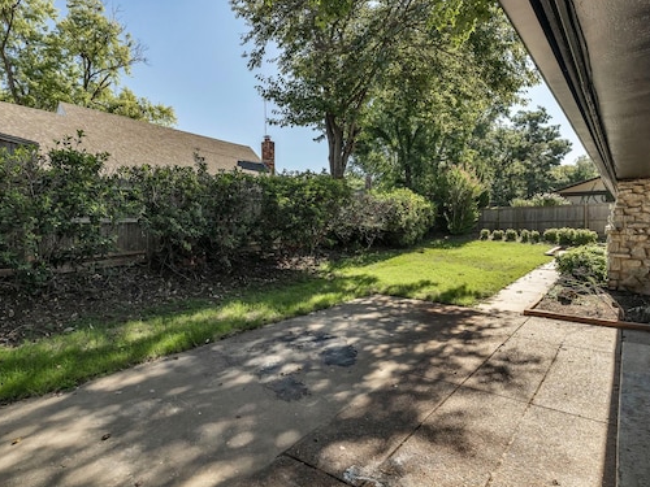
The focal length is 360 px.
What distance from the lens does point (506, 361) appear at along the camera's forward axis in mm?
3521

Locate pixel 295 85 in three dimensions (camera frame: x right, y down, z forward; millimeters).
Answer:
(-1078, -5636, 12647)

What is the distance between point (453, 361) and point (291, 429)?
182cm

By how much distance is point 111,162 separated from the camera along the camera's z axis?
9.64 meters

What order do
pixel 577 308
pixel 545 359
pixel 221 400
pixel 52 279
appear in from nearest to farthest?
pixel 221 400
pixel 545 359
pixel 52 279
pixel 577 308

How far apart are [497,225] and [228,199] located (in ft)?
54.7

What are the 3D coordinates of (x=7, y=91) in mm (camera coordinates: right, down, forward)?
(-17354, -8300, 18110)

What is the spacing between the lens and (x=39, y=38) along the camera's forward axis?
60.4ft

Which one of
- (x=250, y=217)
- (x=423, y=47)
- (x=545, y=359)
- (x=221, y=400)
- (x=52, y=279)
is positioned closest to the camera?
(x=221, y=400)

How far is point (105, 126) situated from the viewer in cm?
1126

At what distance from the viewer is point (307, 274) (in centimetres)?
772

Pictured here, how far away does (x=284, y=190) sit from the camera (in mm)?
7016

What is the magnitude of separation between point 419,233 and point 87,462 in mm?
13350

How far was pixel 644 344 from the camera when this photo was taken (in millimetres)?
4011

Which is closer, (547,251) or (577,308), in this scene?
(577,308)

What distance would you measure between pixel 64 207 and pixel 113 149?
688 cm

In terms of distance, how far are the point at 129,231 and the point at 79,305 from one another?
1770 millimetres

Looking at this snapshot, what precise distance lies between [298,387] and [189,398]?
0.83 metres

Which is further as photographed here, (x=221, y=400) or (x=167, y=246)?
(x=167, y=246)

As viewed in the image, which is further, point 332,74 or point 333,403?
point 332,74

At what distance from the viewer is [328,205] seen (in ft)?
27.3

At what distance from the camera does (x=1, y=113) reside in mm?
9044

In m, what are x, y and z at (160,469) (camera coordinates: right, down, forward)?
(-0.88, 1.19, 1.88)
